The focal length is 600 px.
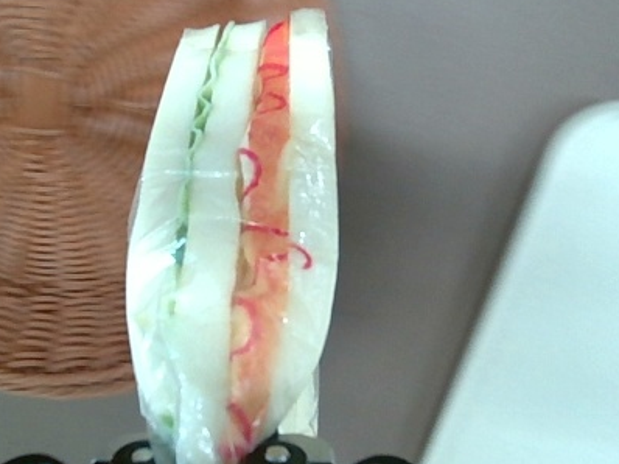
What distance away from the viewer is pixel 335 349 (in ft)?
1.142

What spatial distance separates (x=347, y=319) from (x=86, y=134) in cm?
17.2

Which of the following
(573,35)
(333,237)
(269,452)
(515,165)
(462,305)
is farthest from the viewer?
(462,305)

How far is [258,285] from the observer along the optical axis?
13.2cm

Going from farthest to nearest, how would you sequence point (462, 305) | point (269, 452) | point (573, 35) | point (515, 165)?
point (462, 305)
point (515, 165)
point (573, 35)
point (269, 452)

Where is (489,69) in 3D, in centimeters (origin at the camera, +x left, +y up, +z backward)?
(-8.6, 7.9, -29.4)

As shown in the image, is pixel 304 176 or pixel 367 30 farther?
pixel 367 30

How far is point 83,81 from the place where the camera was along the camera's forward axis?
0.292 meters

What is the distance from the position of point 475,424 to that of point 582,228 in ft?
0.420

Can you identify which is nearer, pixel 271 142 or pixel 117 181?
pixel 271 142

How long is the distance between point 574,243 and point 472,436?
127 millimetres

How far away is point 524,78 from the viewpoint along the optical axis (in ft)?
0.968

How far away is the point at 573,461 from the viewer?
36.3 centimetres

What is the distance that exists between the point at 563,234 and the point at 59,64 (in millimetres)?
270

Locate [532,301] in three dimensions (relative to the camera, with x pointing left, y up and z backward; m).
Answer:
(-0.119, -0.037, -0.331)

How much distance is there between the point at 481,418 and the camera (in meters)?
0.356

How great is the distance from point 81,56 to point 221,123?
170mm

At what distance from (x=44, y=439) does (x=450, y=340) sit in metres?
0.260

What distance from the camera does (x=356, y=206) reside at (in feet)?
1.048

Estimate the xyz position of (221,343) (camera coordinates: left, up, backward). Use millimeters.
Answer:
(18, -23, -125)

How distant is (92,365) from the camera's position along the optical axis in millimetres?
306

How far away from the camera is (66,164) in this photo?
30.7 centimetres

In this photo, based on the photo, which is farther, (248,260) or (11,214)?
(11,214)
